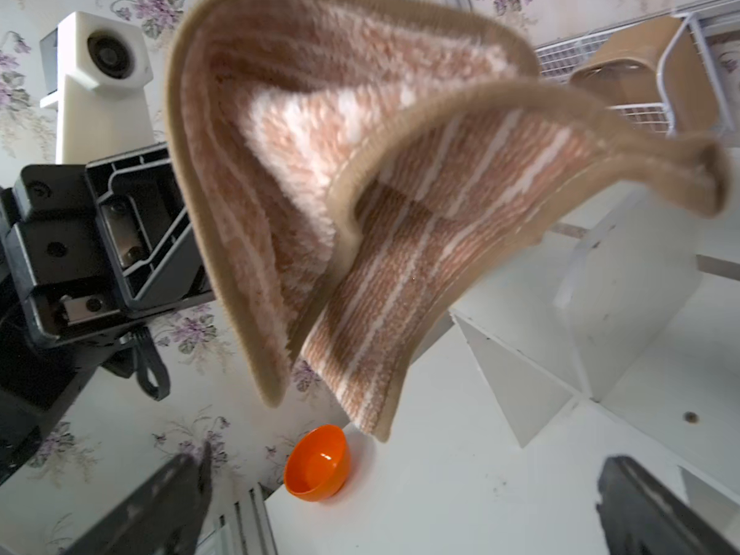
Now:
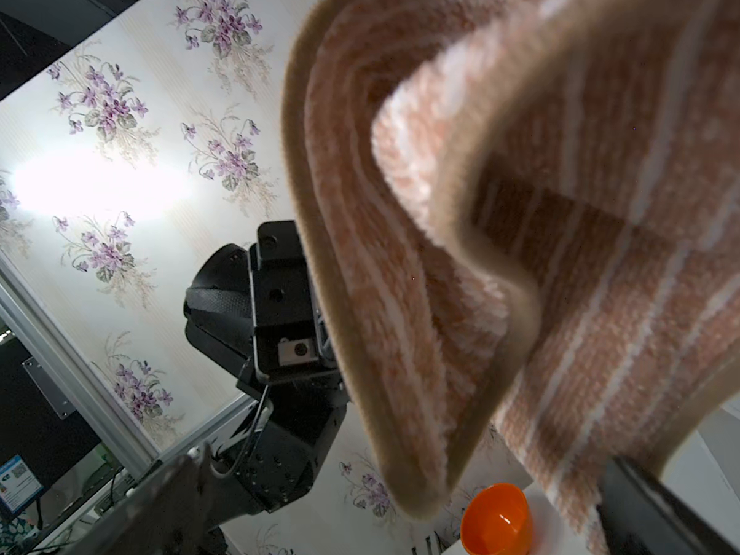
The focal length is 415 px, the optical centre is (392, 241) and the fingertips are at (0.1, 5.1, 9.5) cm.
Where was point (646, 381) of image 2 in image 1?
[408, 299]
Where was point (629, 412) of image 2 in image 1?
[396, 321]
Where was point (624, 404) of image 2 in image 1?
[394, 316]
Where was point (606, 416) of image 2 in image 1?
[383, 325]
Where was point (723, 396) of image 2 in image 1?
[446, 307]
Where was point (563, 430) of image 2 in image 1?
[354, 339]
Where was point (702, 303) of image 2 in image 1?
[441, 250]
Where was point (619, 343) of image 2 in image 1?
[395, 275]
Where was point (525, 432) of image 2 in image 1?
[326, 348]
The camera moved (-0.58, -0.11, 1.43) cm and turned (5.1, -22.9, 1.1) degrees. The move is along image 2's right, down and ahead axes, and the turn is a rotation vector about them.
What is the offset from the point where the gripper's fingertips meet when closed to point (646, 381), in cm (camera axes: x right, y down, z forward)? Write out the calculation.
In image 1: (408, 299)
Lens distortion: small
With the camera's turn undone = (408, 299) rotated by (-5.1, 22.9, -1.1) degrees = (590, 344)
Parallax in x = 590 - 646 = -56 px
Pixels from centre = 590 - 392 = 198 px
Depth = (focal length * move right - pixels from centre * move ahead) / parallax = (415 * (-0.58) - 198 * 1.43) / (-56) = (-240.7 - 283.14) / (-56) = -523.84 / (-56) = 9.4 cm
Right of the camera ~ 5.7 cm
Down from the camera ~ 3.0 cm
Offset = (right, down, depth) - fingertips = (5.7, 3.0, 9.4) - (0.1, 5.1, 9.5) = (5.6, -2.1, -0.1) cm
If I closed now, would that point be between the fingertips? no
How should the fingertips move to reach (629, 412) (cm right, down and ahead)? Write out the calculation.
In image 1: (396, 321)
Lens distortion: small
With the camera's turn undone = (396, 321) rotated by (-5.1, 22.9, -1.1) degrees = (577, 368)
Parallax in x = 577 - 629 = -52 px
Pixels from centre = 577 - 392 = 185 px
Depth = (focal length * move right - pixels from centre * move ahead) / parallax = (415 * (-0.58) - 185 * 1.43) / (-52) = (-240.7 - 264.55) / (-52) = -505.25 / (-52) = 9.7 cm
Right of the camera ~ 5.6 cm
Down from the camera ~ 3.8 cm
Offset = (right, down, depth) - fingertips = (5.6, 3.8, 9.7) - (0.1, 5.1, 9.5) = (5.5, -1.3, 0.2) cm
If I closed now, would that point be between the fingertips? no
